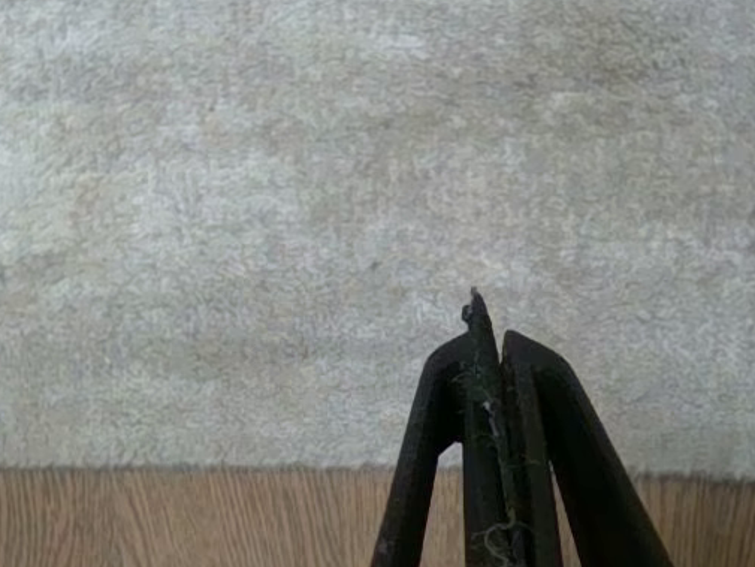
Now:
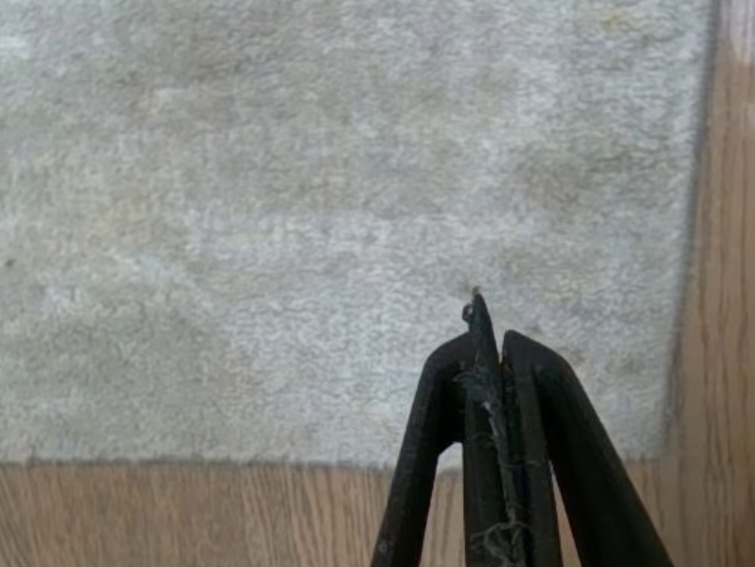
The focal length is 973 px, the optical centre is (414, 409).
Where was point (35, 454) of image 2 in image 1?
[370, 459]
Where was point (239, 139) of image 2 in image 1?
[633, 145]
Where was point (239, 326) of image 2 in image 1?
[605, 334]
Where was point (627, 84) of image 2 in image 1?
out of view
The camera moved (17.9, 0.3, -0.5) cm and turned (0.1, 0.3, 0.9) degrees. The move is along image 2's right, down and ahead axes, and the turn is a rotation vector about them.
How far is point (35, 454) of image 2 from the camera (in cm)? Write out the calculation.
Match in image 1: (370, 459)
Lens distortion: small
Without the rotation = (370, 459) rotated by (-0.1, -0.3, -0.9) degrees = (366, 461)
Disparity in x = 366 - 35 = 331 px
Pixels from centre = 366 - 414 = -48 px
Depth = (focal length * move right - pixels from centre * move ahead) / disparity = (973 * 17.9 - (-48) * (-0.5)) / 331 = (17416.7 - 24) / 331 = 17392.7 / 331 = 52.5 cm
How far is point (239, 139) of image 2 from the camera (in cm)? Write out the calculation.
Match in image 1: (633, 145)
Lens distortion: small
Without the rotation = (633, 145) rotated by (-0.1, -0.3, -0.9) degrees = (623, 144)
Disparity in x = 623 - 239 = 384 px
Pixels from centre = 623 - 414 = 209 px
Depth = (focal length * move right - pixels from centre * move ahead) / disparity = (973 * 17.9 - 209 * (-0.5)) / 384 = (17416.7 - (-104.5)) / 384 = 17521.2 / 384 = 45.6 cm
